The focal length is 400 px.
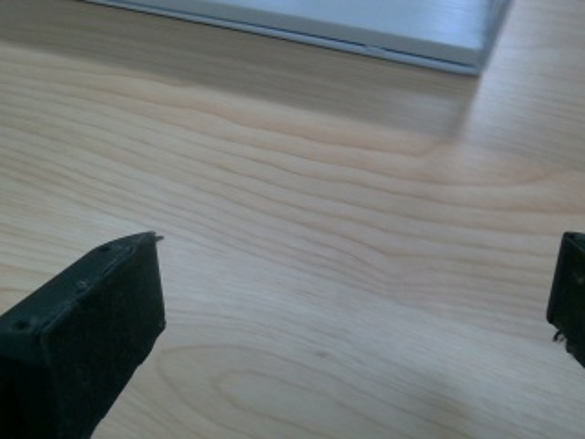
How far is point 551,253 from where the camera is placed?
156mm

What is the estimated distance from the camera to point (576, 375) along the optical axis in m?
0.13

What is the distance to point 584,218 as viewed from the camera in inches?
6.41

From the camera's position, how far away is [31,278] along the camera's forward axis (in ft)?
0.56
